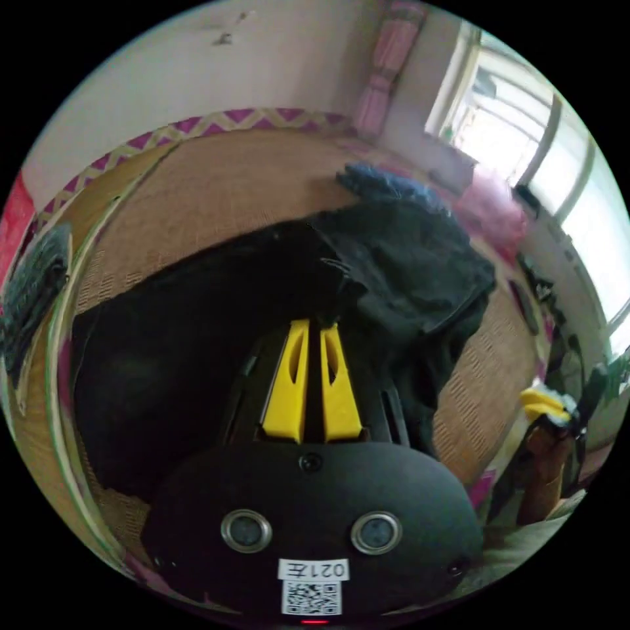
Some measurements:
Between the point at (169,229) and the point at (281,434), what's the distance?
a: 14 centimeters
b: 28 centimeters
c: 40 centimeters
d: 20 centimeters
c: 40 centimeters
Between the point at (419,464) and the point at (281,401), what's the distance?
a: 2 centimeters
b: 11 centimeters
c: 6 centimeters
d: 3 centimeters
c: 6 centimeters
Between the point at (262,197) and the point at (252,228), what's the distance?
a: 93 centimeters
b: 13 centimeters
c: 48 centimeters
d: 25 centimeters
b: 13 centimeters
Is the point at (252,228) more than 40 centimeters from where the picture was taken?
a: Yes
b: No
b: No
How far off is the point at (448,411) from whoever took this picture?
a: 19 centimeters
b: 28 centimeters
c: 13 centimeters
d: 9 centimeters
a: 19 centimeters
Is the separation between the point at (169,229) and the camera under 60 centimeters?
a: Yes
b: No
a: Yes
